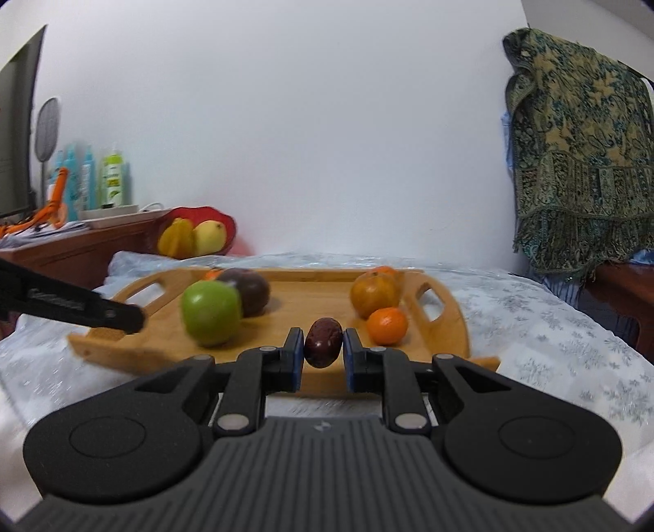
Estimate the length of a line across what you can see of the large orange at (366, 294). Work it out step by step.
Physical span: about 4.9 cm
Endpoints: (351, 302), (396, 282)
Apparent span = sqrt((396 - 351)^2 + (302 - 282)^2) = 49 px
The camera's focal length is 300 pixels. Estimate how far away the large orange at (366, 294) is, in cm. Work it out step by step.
Distance = focal length * physical span / apparent span = 300 * 4.9 / 49 = 30.0 cm
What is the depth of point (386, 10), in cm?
59.7
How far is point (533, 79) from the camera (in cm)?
51.9
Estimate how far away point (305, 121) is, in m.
0.702
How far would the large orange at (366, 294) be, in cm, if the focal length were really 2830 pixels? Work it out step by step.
Distance = focal length * physical span / apparent span = 2830 * 4.9 / 49 = 283.0 cm
